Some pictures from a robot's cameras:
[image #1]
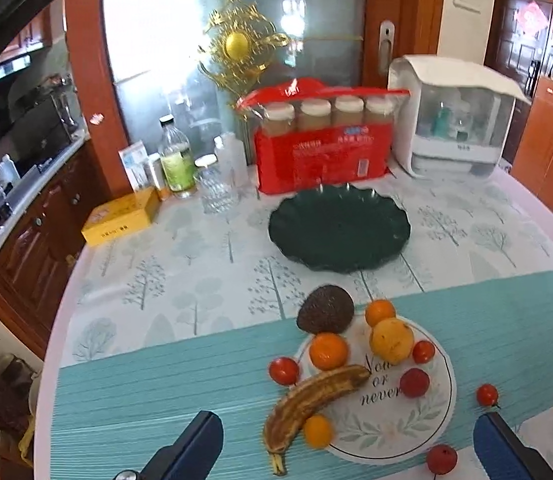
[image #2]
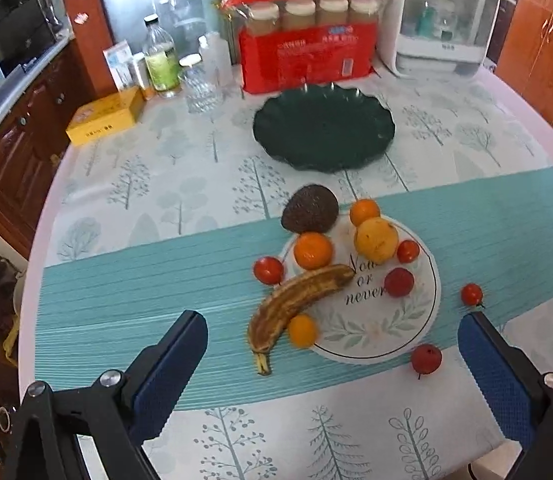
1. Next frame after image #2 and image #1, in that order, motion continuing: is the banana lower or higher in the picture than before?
Lower.
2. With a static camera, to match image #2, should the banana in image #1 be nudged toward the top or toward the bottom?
Toward the top.
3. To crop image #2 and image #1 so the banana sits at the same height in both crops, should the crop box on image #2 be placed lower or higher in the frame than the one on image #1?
Higher.
